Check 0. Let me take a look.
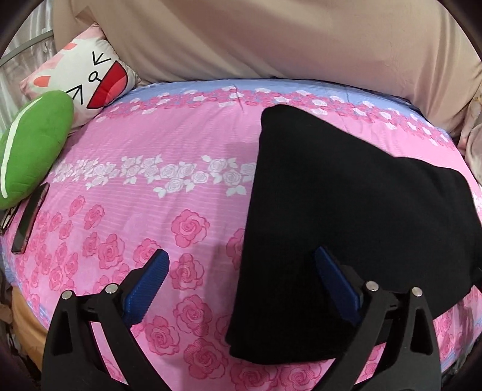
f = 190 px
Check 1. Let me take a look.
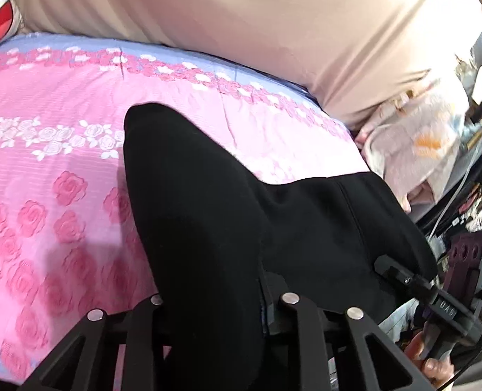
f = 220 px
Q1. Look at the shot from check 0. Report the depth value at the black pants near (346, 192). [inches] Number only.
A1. 5

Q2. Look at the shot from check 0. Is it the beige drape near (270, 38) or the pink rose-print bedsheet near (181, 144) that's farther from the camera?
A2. beige drape

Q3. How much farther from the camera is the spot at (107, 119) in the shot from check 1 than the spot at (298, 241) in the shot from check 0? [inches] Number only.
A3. 4

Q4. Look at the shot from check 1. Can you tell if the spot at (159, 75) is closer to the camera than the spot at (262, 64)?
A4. yes

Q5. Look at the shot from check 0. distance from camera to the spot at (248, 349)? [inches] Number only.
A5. 4

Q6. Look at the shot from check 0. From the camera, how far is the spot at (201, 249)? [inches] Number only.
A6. 6

